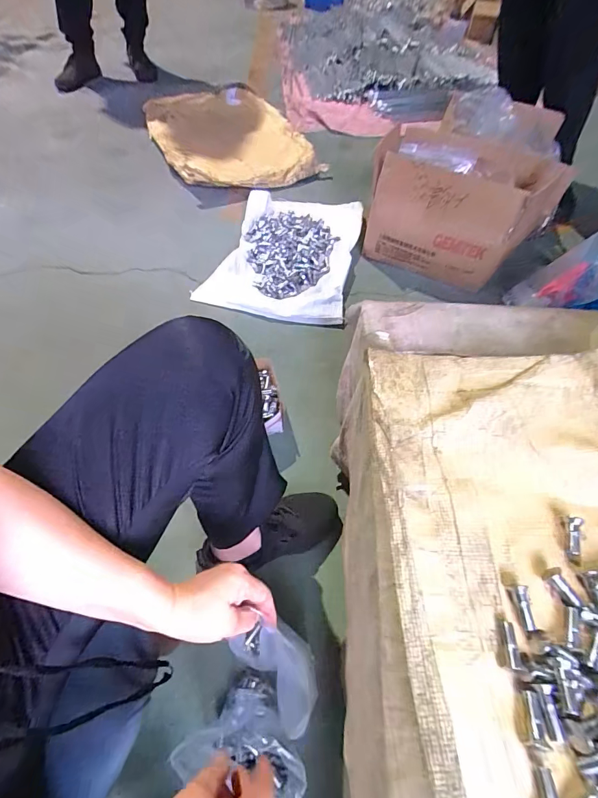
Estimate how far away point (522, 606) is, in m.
0.33
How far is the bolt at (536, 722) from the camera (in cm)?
28.8
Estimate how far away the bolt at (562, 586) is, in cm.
34.3
